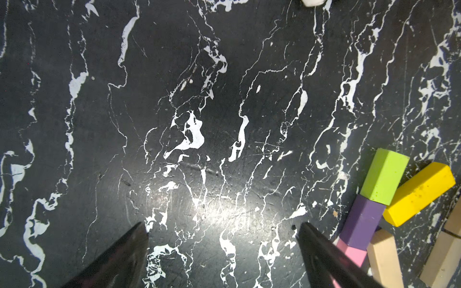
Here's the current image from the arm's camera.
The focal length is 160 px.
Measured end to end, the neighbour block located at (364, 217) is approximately 60 millimeters.
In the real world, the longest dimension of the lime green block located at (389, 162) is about 60 millimeters.
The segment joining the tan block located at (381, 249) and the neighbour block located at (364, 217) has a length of 55 millimeters.
